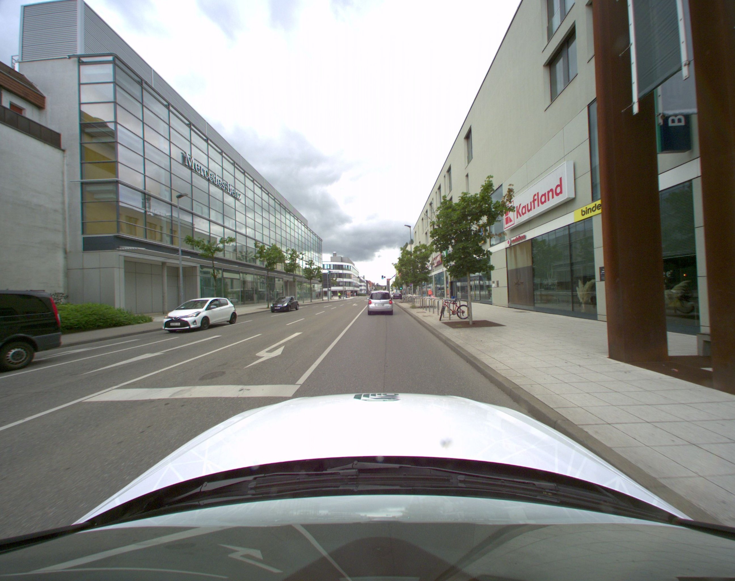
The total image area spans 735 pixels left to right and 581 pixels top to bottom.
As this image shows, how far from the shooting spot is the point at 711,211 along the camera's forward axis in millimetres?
3579

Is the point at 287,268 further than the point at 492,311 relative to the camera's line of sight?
Yes

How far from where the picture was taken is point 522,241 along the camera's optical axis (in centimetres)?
1561

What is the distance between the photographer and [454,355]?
21.7ft

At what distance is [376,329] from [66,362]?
8932mm

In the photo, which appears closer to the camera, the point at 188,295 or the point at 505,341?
the point at 505,341

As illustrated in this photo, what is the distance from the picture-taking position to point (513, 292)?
16945mm

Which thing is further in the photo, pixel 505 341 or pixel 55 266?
pixel 55 266

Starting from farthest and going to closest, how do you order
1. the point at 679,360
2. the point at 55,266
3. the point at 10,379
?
1. the point at 55,266
2. the point at 10,379
3. the point at 679,360

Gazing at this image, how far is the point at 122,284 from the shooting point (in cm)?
1764

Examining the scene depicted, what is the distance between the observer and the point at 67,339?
748 cm

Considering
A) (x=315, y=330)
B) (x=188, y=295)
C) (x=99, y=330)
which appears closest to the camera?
(x=315, y=330)

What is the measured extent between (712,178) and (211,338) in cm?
1274

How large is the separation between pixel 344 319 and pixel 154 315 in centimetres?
1577

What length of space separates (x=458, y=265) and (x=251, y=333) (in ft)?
29.0

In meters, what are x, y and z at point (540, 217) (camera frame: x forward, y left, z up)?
(13.73, -8.41, 3.53)

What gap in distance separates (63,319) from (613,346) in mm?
13095

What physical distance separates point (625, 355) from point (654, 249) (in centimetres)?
195

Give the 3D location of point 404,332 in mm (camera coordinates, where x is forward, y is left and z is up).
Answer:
(10414, -1191, -1621)

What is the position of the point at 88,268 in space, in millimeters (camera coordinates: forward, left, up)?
(17233, 17788, 1282)

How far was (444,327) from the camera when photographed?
10529 millimetres

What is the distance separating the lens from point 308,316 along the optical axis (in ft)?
61.3

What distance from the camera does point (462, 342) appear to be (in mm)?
7511
